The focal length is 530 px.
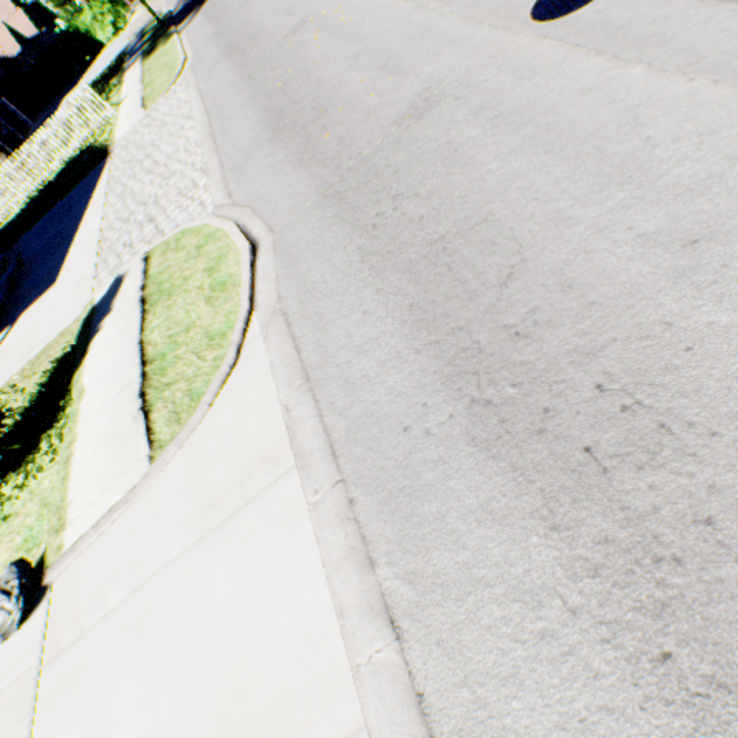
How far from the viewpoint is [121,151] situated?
1721cm

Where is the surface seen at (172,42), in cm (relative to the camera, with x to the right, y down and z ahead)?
(-804, -1358, 2366)

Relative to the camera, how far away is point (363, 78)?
8.88m

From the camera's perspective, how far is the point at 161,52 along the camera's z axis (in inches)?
945

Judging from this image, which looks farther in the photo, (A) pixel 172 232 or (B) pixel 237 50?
(B) pixel 237 50

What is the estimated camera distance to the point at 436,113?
681 centimetres

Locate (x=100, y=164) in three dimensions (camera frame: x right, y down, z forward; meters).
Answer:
(-8.51, -6.49, 18.17)

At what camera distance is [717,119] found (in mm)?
4011

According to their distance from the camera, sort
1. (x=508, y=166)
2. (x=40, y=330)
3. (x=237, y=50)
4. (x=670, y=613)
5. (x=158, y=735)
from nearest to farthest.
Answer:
(x=670, y=613) < (x=158, y=735) < (x=508, y=166) < (x=40, y=330) < (x=237, y=50)

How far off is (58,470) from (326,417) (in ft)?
14.5

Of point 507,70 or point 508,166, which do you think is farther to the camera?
point 507,70

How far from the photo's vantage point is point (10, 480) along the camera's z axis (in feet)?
26.6

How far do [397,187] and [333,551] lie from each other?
14.0 ft

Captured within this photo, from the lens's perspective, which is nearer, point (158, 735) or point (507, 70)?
point (158, 735)

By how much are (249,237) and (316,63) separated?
16.1 feet

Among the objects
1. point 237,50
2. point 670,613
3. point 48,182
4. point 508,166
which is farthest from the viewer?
point 48,182

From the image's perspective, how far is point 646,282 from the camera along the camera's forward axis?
3.57 m

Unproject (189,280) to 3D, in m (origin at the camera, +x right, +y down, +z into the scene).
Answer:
(-2.61, -1.28, 8.17)

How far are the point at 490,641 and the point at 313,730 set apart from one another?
4.18 feet

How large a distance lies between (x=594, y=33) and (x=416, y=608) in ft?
19.8

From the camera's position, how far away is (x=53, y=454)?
302 inches

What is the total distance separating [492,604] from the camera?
297 cm

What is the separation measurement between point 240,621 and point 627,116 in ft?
17.5
